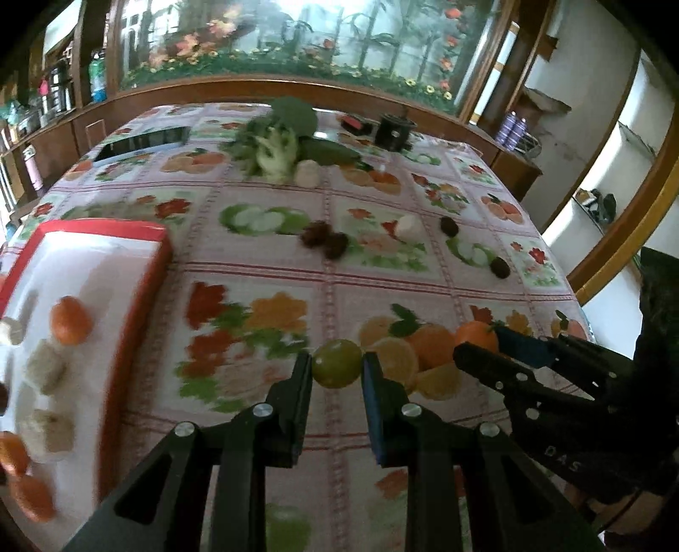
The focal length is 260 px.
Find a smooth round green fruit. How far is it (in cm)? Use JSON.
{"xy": [338, 368], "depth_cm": 11.1}
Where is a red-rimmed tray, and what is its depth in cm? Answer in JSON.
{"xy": [140, 293], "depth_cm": 13.0}
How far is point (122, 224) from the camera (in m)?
0.158
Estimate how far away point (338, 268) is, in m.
0.215
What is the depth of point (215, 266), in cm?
19.0
